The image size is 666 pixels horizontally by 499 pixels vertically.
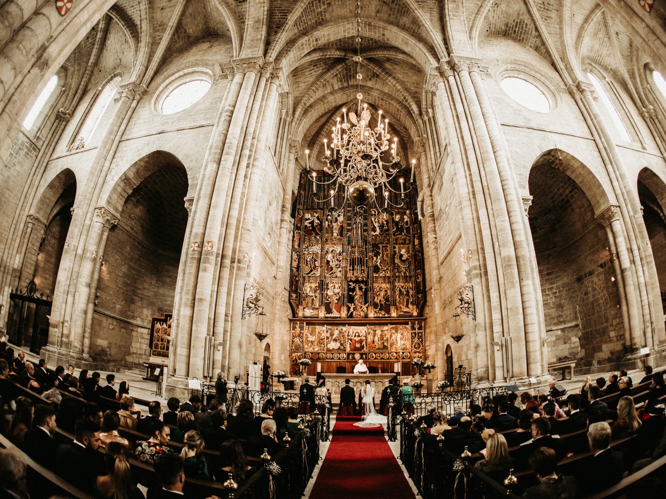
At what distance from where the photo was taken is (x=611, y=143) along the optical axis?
1492cm

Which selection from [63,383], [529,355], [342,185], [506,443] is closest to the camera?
[506,443]

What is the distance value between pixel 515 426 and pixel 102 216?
15589 millimetres

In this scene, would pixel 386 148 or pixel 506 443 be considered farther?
pixel 386 148

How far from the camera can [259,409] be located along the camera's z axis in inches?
505

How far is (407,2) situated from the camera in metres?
17.0

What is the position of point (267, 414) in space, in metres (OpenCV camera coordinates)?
(-1.09, 2.79, 6.86)

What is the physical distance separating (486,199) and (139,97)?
15.1m

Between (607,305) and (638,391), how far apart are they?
9.30 m

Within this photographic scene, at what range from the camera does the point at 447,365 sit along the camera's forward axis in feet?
58.4

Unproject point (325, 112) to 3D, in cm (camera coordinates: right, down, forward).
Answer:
(-46, -842, 2464)

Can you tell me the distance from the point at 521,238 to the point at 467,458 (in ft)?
33.0

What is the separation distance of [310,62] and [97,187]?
11966 millimetres

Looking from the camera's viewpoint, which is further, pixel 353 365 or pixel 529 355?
pixel 353 365

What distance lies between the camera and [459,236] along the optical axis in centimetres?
1559

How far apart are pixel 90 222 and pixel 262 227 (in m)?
6.35

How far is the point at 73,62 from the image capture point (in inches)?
751

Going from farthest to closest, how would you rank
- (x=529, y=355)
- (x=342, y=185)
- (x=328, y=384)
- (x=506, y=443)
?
1. (x=342, y=185)
2. (x=328, y=384)
3. (x=529, y=355)
4. (x=506, y=443)

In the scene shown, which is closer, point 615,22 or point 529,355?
point 529,355

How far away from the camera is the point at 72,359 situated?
14.0 meters

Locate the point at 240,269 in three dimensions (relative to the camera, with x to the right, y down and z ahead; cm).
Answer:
(-319, 68, 1401)

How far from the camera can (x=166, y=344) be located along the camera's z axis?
14.8 metres

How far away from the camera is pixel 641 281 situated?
13.0 metres
